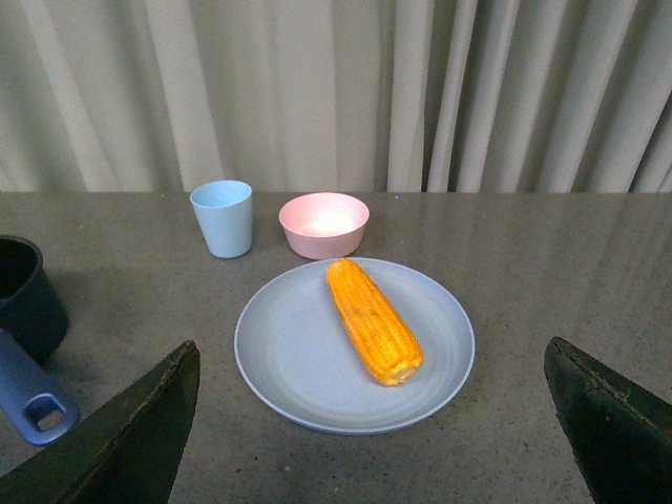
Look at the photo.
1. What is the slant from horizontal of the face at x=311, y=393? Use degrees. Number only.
1
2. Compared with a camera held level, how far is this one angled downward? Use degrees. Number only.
33
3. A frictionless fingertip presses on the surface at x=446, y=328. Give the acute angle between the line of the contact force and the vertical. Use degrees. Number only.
30
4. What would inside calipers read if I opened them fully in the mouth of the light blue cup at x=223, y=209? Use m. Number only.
0.07
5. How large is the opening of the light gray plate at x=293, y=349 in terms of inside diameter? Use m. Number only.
0.21
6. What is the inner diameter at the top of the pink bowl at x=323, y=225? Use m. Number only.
0.11
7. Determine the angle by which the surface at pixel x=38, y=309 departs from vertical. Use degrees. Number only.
3
